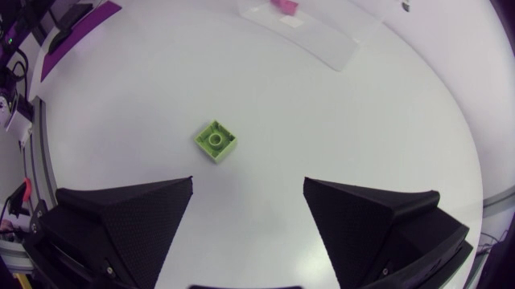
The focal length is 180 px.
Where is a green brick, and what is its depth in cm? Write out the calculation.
Location: (215, 140)
Edges: (205, 152), (227, 130)
Size in pixels = sqrt((227 - 205)**2 + (152 - 130)**2) = 31 px
True size ~ 3.3 cm
Depth = focal length * true size / size in pixels = 180 * 3.3 / 31 = 19.2 cm
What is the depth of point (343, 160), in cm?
20.1
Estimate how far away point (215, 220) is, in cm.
16.8
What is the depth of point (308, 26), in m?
0.307
